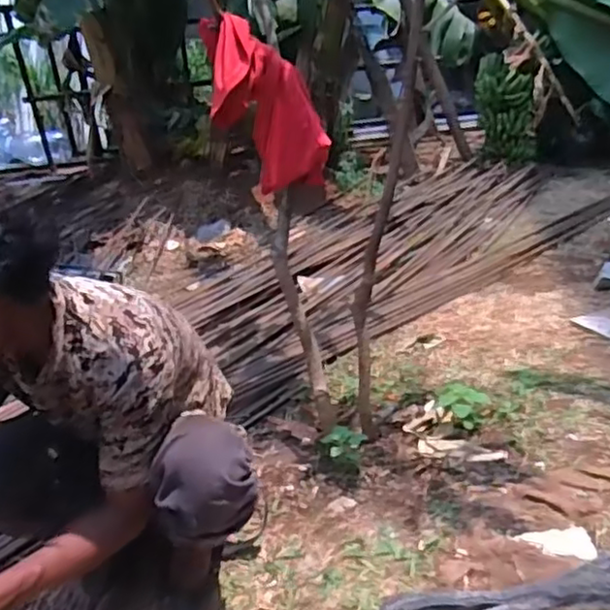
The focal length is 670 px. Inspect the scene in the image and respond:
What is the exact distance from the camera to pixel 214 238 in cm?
285.2

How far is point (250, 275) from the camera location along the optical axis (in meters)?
2.398

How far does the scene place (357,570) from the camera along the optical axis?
1142mm

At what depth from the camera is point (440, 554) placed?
115.0 centimetres

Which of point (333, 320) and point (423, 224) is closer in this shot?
point (333, 320)

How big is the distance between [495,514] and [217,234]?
1.926 metres

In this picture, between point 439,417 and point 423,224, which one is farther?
point 423,224

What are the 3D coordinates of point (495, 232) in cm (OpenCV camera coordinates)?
(78.3, -30.0, 276.8)

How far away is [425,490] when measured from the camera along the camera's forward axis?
1.321 m

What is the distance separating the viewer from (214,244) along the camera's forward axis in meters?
2.790

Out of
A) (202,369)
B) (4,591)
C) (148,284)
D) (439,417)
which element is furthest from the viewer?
(148,284)

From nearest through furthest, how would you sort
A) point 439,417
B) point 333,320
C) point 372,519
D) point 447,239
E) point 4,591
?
point 4,591 → point 372,519 → point 439,417 → point 333,320 → point 447,239

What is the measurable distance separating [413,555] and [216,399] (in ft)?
1.427

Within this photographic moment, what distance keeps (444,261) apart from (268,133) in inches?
52.52

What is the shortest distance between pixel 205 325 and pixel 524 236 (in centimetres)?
143.0

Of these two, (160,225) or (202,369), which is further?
(160,225)

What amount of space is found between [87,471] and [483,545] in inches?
25.68

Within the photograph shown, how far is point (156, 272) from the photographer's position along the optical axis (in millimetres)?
2552

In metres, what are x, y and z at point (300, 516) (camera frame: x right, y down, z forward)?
(-0.009, 0.409, 1.301)

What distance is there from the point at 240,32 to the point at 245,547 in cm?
90.9

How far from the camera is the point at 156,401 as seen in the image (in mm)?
877

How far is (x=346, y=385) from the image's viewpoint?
170.7 cm

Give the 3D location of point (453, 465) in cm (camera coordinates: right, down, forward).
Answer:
(29.9, 32.3, 135.7)
